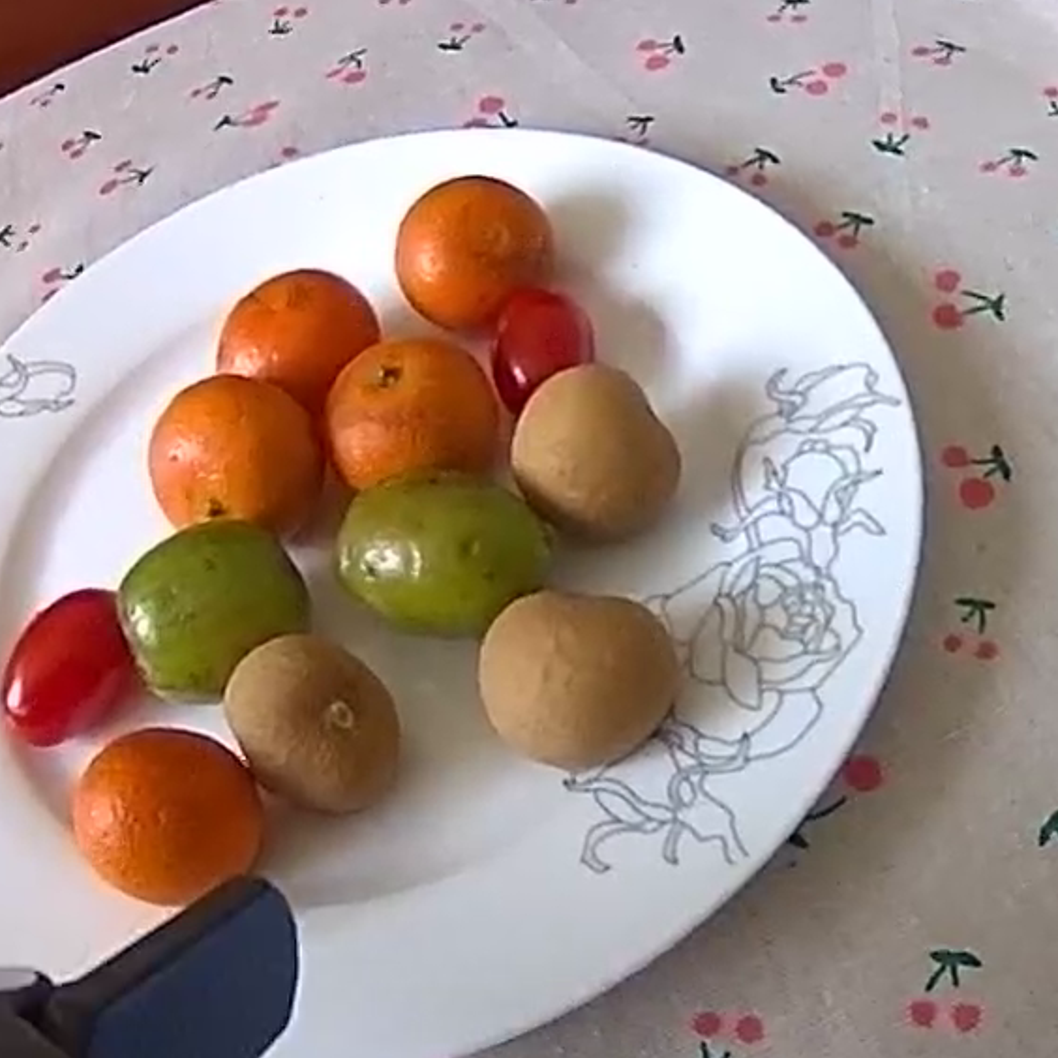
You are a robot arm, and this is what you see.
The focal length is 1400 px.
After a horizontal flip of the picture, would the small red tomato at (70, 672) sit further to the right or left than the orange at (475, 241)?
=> Right.
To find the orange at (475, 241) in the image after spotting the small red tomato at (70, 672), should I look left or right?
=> Right.
